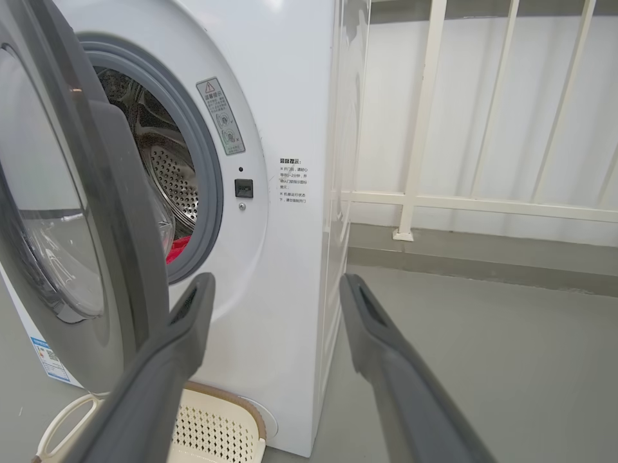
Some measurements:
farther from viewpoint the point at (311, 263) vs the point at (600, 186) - The point at (600, 186)
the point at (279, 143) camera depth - 12.9 in
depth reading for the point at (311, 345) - 16.2 in
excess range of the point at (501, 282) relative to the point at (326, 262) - 29.1 in
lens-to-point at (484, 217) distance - 52.9 in
